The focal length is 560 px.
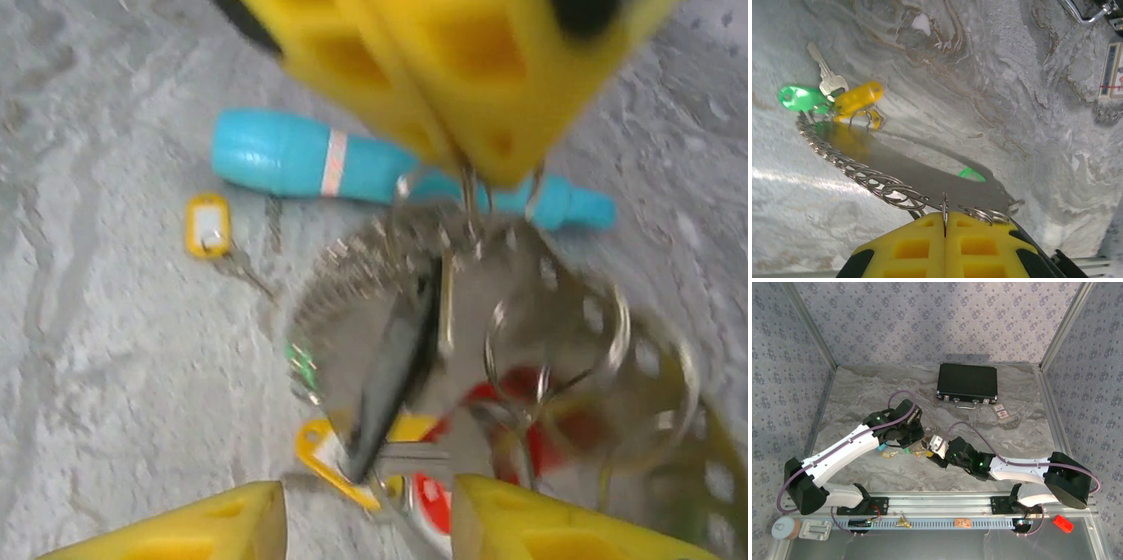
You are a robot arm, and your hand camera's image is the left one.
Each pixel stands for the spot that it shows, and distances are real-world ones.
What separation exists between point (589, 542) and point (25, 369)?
0.771ft

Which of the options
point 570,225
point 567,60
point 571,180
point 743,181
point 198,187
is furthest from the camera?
point 743,181

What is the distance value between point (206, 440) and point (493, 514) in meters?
0.173

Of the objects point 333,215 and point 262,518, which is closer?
point 262,518

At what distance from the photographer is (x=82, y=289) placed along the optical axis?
0.846 ft

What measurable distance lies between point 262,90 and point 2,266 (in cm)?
20.4

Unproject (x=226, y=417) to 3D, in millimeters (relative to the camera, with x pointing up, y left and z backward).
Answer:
(-58, 62, -229)

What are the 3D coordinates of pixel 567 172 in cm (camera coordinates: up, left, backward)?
(7.4, -13.2, -38.3)

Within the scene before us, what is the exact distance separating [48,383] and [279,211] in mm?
145

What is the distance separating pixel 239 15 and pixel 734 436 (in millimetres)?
296

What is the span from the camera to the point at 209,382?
0.782 feet

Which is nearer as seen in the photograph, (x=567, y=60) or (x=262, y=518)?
(x=567, y=60)

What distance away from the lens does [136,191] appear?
0.998ft

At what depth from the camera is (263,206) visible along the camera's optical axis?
0.313 meters

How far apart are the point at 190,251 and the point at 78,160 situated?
0.315ft

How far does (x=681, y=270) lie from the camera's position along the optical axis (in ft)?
1.105

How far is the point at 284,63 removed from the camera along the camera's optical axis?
75 millimetres

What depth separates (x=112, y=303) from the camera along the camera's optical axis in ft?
0.838

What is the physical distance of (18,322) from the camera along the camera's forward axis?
0.241 metres

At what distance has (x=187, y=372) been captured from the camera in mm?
240

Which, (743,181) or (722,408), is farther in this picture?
(743,181)

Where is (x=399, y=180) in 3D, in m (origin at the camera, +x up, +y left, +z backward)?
(0.053, -0.014, -0.297)

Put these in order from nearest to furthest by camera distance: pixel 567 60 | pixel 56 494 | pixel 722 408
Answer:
pixel 567 60
pixel 56 494
pixel 722 408
